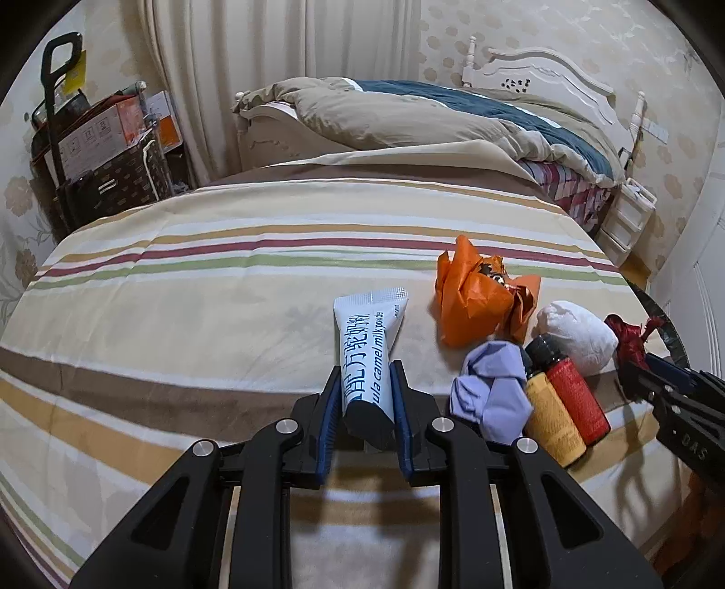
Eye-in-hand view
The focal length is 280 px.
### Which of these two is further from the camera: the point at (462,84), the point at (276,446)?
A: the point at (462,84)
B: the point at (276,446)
A: the point at (462,84)

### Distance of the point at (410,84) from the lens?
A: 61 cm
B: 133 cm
B: 133 cm

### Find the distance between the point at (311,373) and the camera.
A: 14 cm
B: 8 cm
A: 14 cm

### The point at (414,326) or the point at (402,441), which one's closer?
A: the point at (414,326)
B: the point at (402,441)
B: the point at (402,441)

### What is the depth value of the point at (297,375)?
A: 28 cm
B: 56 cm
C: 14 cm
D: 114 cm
C: 14 cm

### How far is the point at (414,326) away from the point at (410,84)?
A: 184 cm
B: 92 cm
A: 184 cm

